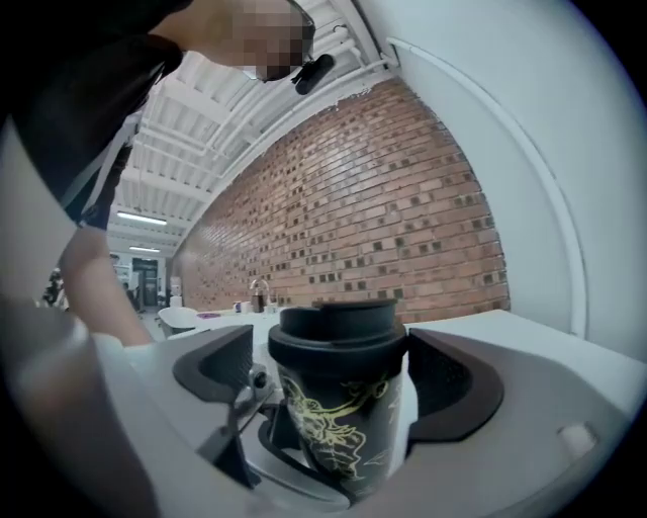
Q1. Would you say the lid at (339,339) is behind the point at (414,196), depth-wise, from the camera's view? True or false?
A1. False

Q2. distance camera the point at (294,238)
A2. 104 cm

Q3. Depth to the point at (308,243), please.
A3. 97 cm

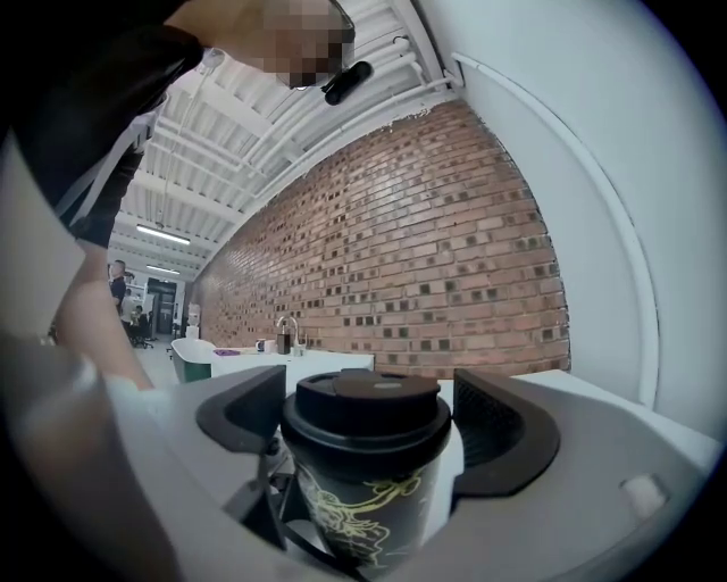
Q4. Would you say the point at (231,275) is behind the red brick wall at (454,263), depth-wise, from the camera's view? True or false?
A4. True

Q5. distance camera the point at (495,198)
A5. 62 cm

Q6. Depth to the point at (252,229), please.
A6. 194 cm

